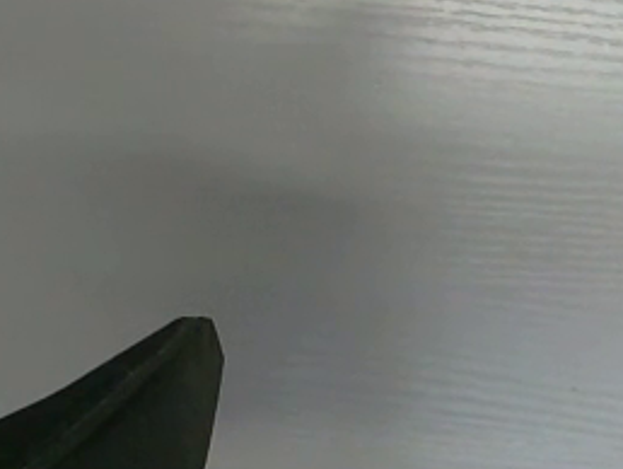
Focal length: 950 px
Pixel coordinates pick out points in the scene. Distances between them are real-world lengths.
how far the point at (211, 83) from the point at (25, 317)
9.0cm.
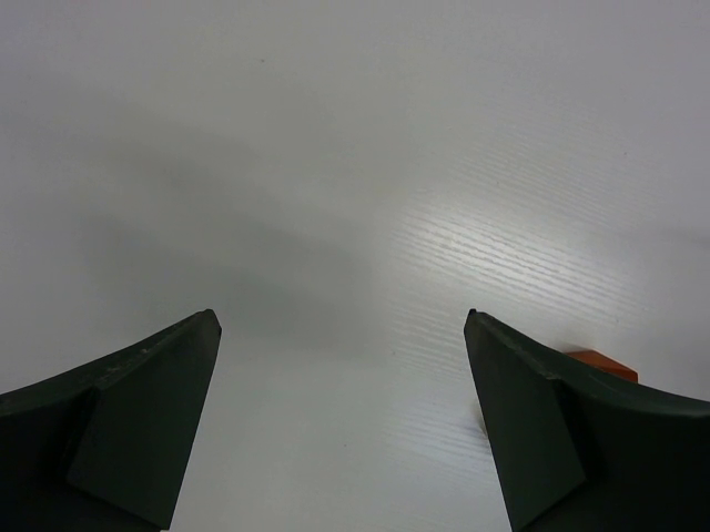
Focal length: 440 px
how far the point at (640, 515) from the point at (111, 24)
31.8cm.
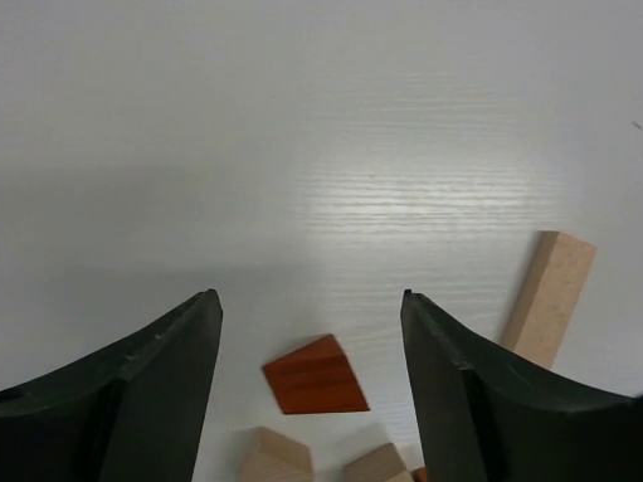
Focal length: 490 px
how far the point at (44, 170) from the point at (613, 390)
33.2cm.
